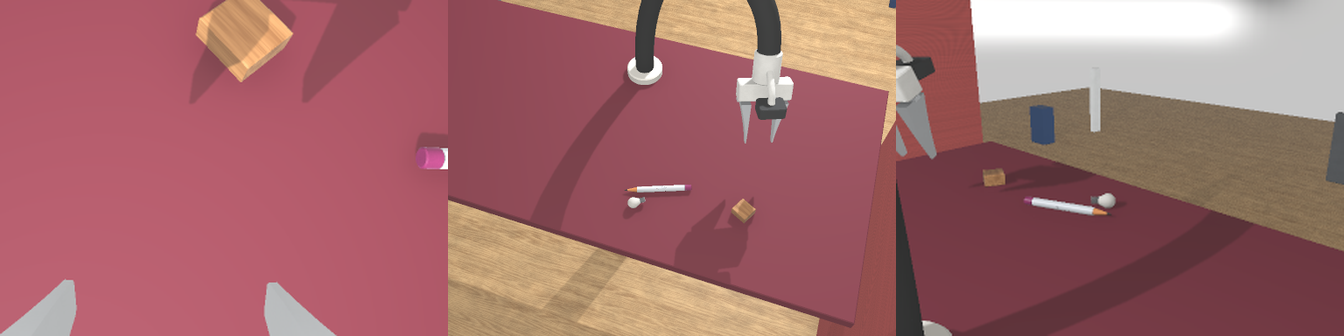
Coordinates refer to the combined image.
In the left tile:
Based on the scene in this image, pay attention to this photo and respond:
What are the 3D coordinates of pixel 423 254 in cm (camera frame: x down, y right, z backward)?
(5.2, 12.0, -21.7)

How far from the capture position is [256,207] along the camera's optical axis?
0.205 m

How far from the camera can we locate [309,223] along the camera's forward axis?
20.8 centimetres

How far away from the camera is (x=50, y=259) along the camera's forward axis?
182 millimetres

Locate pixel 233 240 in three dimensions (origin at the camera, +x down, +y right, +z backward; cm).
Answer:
(3.6, 0.5, -20.0)

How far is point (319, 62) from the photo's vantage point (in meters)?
0.227

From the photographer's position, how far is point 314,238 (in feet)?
0.680

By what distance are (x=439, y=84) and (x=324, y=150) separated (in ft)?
0.344

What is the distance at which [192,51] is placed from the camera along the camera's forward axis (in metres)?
0.215

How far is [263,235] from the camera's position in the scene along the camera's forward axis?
0.665 ft

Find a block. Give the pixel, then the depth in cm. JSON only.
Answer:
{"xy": [243, 34], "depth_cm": 20.0}

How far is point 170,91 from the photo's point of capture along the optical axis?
0.209 meters
